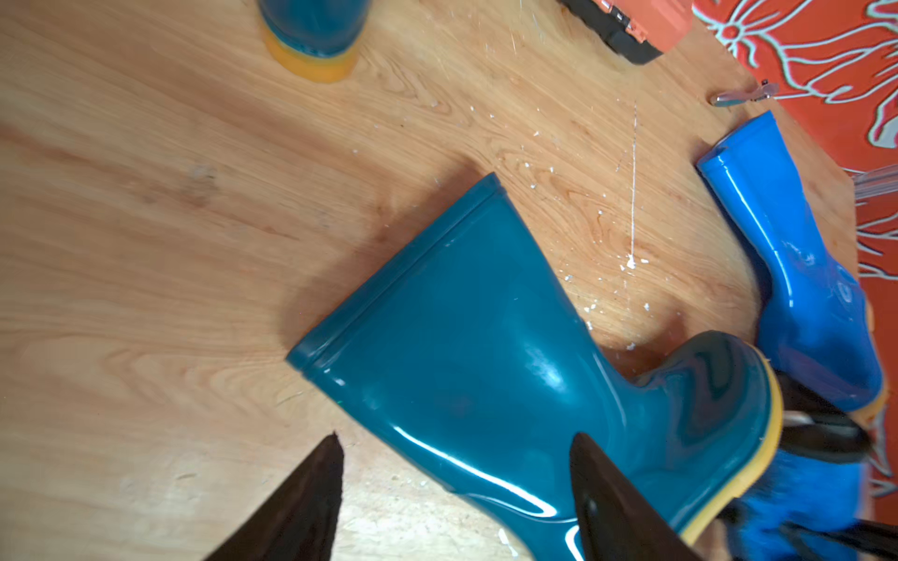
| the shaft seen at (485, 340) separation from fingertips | 0.101m. |
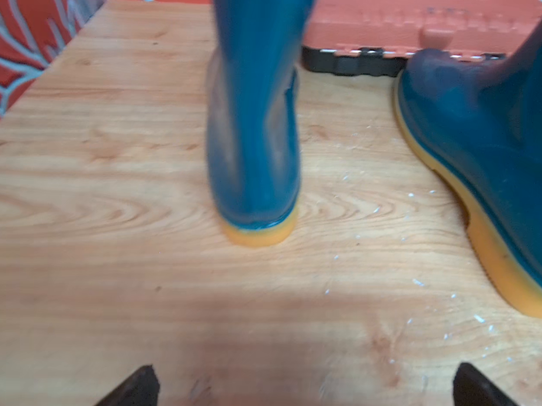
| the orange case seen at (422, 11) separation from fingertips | 0.330m. |
